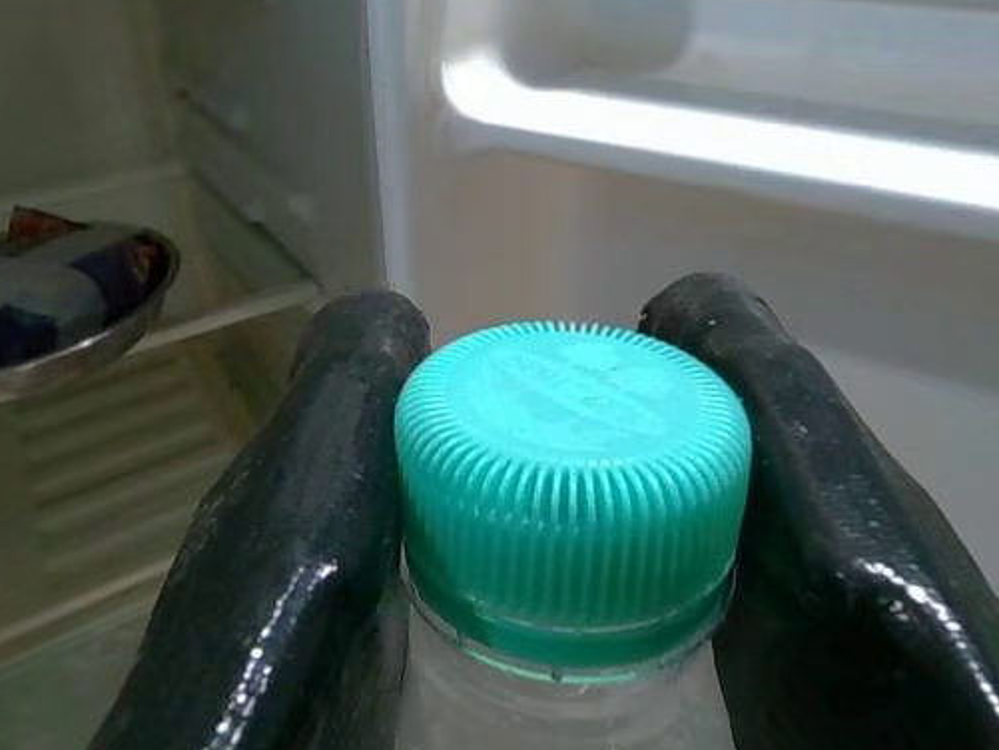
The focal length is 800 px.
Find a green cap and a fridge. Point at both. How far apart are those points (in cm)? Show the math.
Green cap: pixel (575, 455), depth ~ 6.2 cm
Fridge: pixel (495, 60), depth ~ 21.9 cm
Offset across the image ~ 7.4 cm
Depth offset = 21.9 - 6.2 = 15.7 cm
Total distance = sqrt(offset across the image**2 + depth offset**2) = sqrt(7.4**2 + 15.7**2) = 17.4 cm
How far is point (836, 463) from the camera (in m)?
0.063
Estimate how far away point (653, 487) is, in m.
0.060
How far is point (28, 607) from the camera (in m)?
0.484
